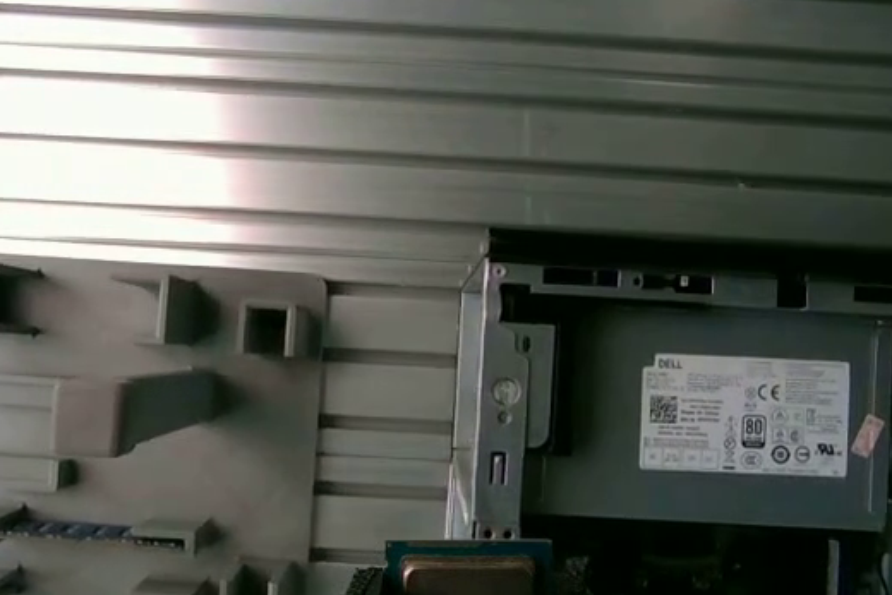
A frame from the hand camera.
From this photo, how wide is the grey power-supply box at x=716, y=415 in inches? 3.1
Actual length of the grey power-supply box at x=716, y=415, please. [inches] 4.7
